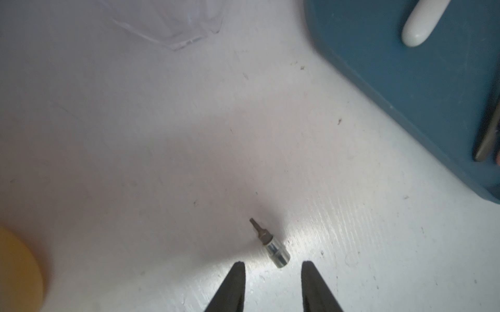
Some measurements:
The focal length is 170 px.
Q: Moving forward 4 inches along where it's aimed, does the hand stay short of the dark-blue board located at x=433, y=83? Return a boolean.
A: False
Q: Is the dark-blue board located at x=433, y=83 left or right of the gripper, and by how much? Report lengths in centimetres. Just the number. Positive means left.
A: -12.5
